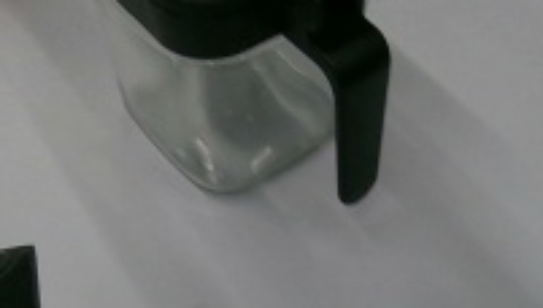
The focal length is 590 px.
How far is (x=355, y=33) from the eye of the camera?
0.153m

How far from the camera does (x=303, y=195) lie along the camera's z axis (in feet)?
0.703

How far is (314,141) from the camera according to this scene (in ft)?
0.755

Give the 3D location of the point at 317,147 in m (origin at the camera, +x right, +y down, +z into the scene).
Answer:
(0.018, -0.002, 0.228)

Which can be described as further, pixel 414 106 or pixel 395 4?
pixel 395 4

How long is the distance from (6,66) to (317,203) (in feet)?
0.482

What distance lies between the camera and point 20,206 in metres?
0.210

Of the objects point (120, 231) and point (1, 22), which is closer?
point (120, 231)

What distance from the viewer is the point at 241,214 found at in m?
0.209

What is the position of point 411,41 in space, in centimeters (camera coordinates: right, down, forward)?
(6.2, -4.9, 26.6)

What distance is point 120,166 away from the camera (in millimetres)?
222

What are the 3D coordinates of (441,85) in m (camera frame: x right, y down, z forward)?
(0.071, -0.028, 0.250)

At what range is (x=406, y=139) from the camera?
23.1 cm

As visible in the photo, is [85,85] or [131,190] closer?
[131,190]

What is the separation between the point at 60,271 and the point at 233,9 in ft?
0.348

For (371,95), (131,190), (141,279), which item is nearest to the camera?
(371,95)

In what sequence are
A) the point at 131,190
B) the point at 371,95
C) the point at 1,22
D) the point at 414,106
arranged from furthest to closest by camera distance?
the point at 1,22 → the point at 414,106 → the point at 131,190 → the point at 371,95

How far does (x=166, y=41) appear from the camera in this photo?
0.163m

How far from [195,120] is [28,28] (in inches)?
3.80

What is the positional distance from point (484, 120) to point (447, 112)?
0.049ft

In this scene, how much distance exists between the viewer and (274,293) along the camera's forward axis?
0.190 m

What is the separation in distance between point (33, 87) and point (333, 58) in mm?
150

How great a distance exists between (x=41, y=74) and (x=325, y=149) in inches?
4.90
